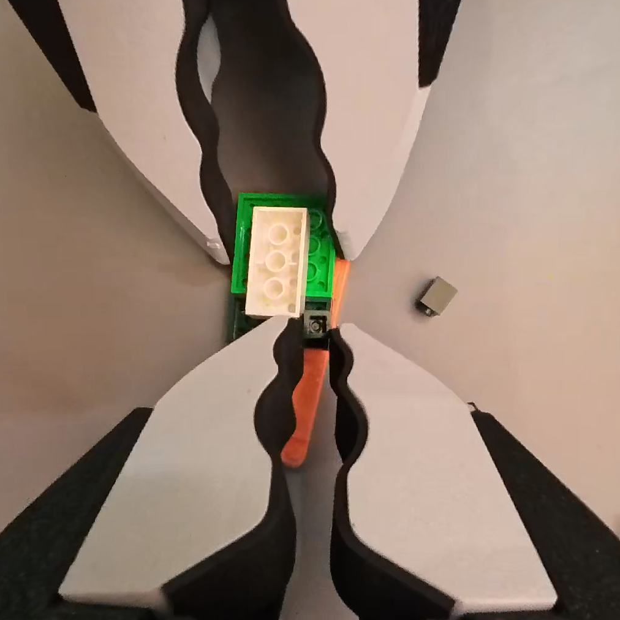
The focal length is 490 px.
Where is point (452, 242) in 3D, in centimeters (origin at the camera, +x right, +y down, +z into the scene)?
(4.7, -2.0, 16.5)

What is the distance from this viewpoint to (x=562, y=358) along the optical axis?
16.1 cm

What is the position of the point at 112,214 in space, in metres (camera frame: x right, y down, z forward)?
(-0.066, -0.030, 0.173)

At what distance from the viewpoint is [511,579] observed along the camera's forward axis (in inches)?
2.42

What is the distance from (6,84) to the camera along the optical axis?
17.6 centimetres

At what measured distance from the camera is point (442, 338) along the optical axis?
0.539 ft

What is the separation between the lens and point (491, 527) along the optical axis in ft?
0.226

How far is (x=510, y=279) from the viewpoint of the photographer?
16.4 cm

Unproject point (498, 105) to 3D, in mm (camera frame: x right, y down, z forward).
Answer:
(61, -63, 166)

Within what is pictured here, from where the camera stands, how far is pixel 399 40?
109mm

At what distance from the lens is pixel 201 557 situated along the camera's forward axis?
0.064 metres

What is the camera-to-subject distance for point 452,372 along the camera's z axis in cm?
16.3
